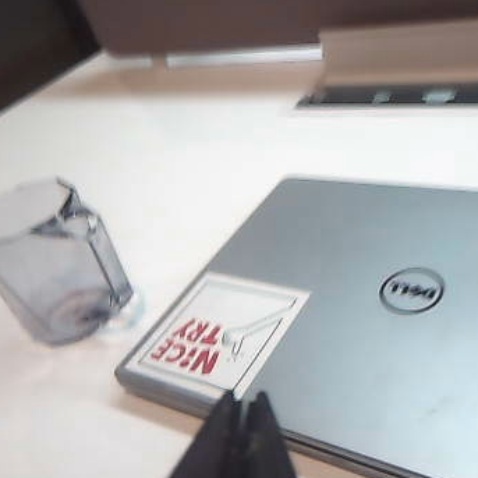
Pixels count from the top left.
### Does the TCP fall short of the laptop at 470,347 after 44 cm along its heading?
Nope.

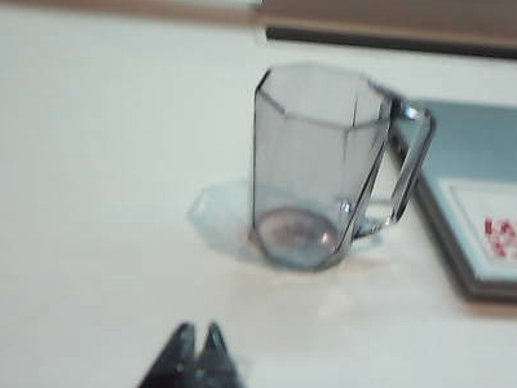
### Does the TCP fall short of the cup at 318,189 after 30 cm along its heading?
Nope.

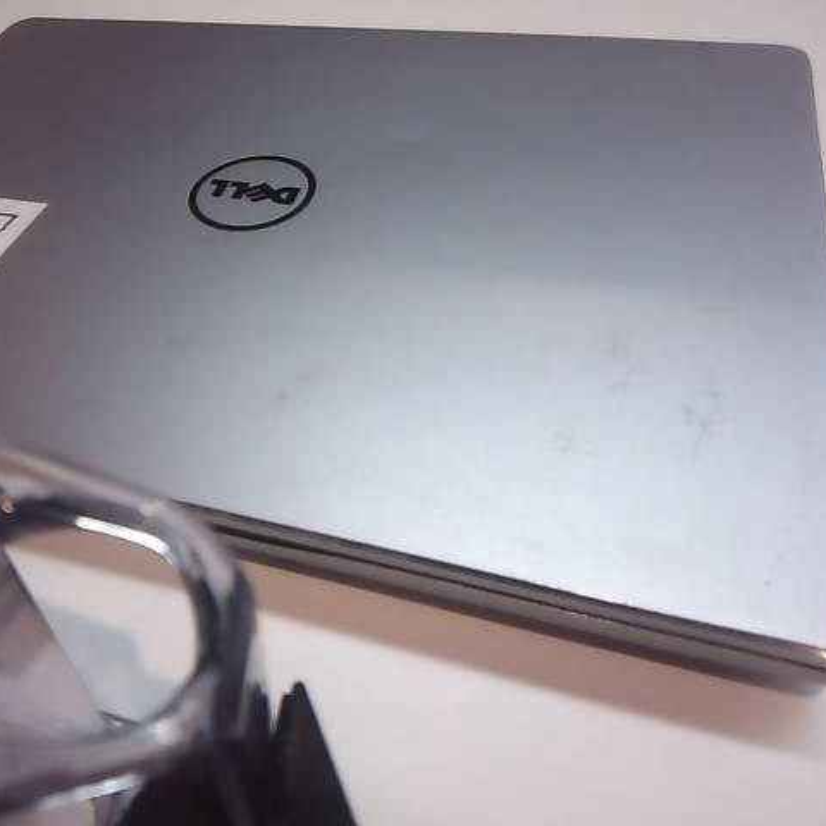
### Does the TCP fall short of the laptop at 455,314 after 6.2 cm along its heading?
Yep.

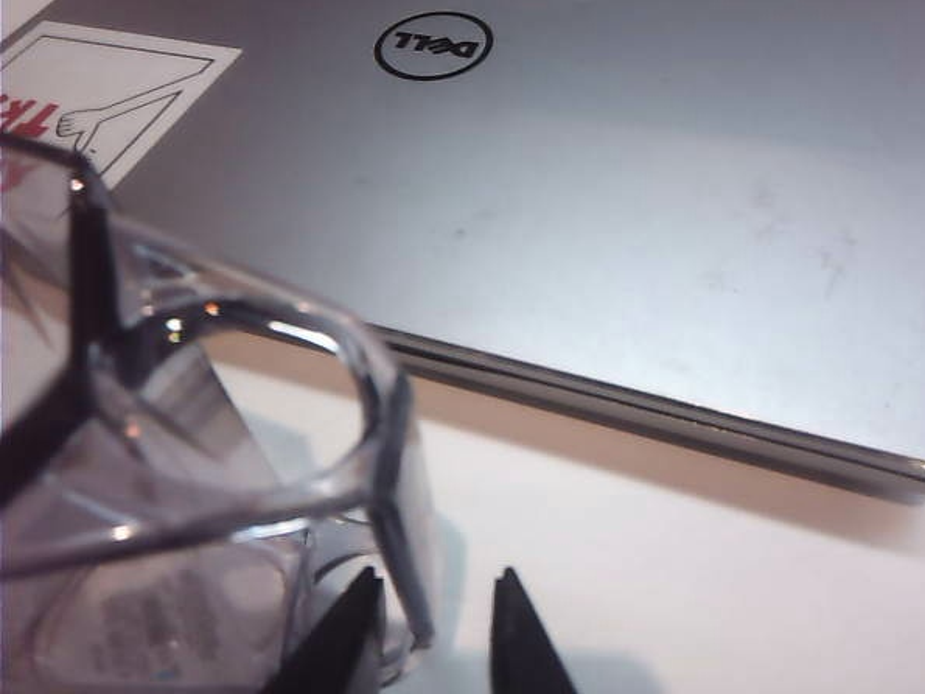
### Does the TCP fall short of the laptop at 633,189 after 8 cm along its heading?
Yep.

